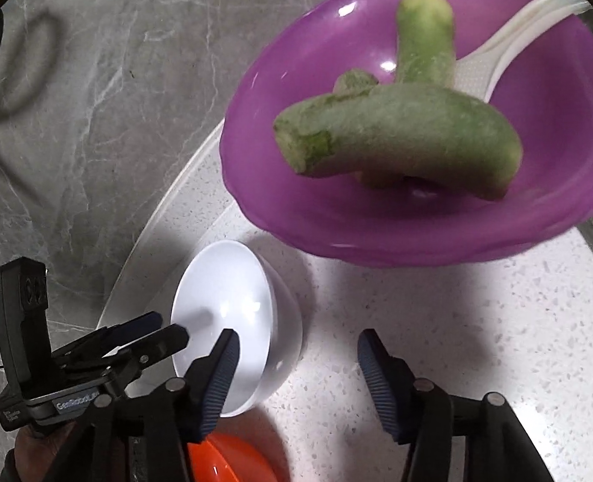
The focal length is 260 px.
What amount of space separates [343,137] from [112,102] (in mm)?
235

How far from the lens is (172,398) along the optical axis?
62mm

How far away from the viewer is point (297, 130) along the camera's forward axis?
0.093 meters

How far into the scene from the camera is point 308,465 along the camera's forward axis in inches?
6.26

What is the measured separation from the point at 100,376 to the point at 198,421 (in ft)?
0.330

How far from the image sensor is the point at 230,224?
0.305 m

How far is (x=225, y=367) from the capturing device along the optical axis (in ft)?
0.298

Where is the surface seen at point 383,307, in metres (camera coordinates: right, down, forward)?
(0.061, 0.046, 0.173)

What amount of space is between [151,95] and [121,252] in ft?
0.758

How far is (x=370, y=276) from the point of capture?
0.186 metres

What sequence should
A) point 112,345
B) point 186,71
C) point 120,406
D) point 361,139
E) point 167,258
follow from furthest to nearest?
point 167,258 → point 186,71 → point 112,345 → point 361,139 → point 120,406

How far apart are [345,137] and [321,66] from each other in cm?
14.8

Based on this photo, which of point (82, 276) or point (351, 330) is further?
point (82, 276)

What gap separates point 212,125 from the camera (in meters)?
0.255

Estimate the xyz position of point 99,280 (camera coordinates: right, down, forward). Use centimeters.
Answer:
(-32.1, 5.8, 33.6)

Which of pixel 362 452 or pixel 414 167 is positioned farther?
pixel 362 452

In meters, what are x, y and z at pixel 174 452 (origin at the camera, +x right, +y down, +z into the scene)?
(-0.029, 0.049, 0.041)

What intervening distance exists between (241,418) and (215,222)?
9.22 inches

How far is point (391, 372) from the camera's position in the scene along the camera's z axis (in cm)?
7.8

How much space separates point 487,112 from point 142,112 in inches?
10.81

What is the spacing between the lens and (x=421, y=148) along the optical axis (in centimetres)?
8.9

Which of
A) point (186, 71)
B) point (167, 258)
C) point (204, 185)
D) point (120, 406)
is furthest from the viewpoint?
point (167, 258)

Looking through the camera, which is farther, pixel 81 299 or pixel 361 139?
pixel 81 299
